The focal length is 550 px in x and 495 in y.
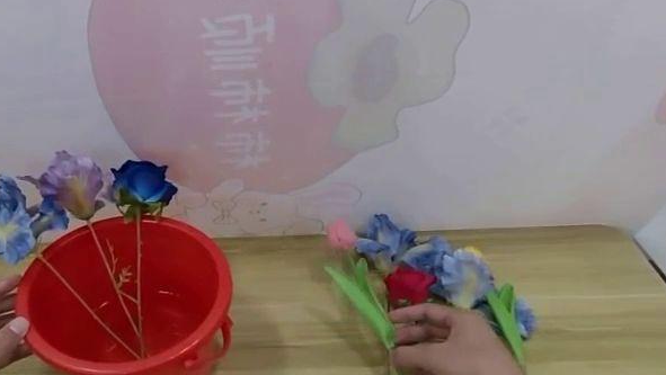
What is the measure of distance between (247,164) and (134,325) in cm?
23.3

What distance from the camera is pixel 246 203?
2.216 feet

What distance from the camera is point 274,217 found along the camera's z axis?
70.6 centimetres

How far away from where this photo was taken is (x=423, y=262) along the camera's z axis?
2.314 feet

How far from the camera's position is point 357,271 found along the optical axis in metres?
0.64

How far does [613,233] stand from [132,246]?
0.62 m

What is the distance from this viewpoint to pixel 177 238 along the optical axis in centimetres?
53.0

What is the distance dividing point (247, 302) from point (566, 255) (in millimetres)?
410

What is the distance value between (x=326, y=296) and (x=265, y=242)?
122 millimetres

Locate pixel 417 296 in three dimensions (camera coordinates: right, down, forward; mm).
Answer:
(91, 135, 640)

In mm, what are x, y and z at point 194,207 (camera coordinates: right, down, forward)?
(-173, 28, 676)

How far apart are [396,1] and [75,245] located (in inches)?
15.06

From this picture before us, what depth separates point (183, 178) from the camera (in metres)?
0.63

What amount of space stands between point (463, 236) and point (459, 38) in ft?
1.09

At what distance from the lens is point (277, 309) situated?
647 millimetres

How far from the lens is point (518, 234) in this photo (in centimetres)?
78.4

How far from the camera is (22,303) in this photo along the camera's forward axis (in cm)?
43.4

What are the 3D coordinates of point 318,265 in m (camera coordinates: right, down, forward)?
(-0.019, 0.112, 0.713)
